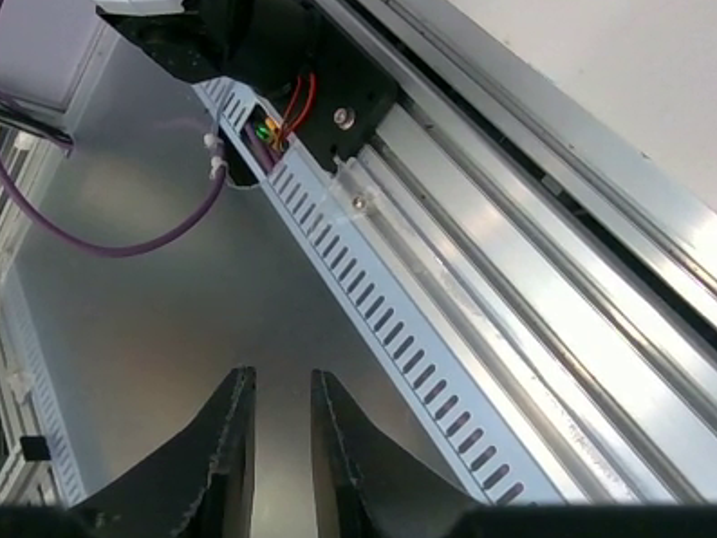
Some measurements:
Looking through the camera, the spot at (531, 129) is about 37.3 centimeters away.
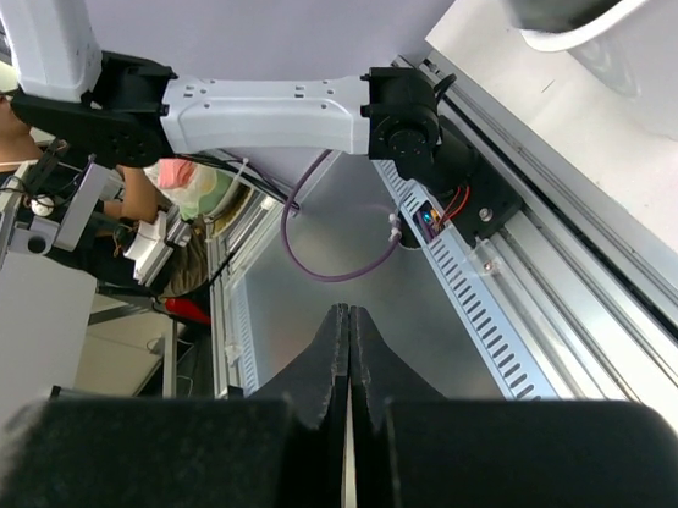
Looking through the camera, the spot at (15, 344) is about 214.0 centimeters away.
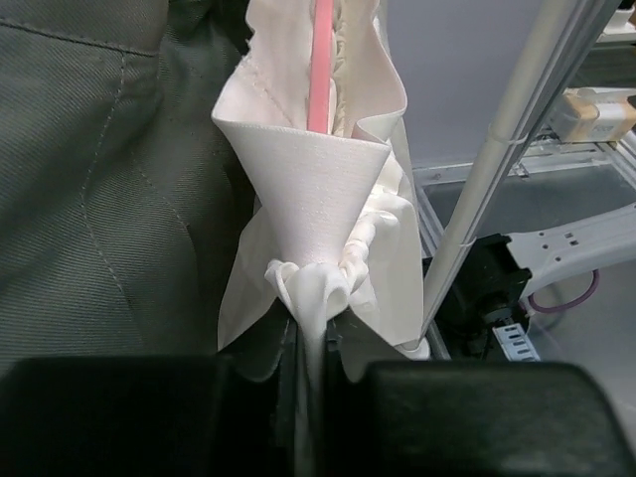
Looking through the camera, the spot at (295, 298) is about 10.1 centimeters away.
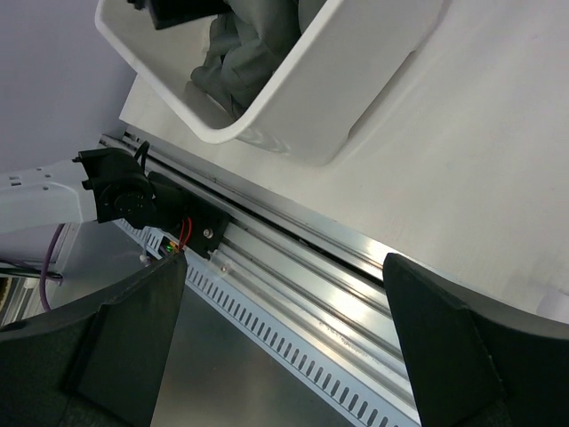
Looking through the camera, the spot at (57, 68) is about 60.2 centimeters away.
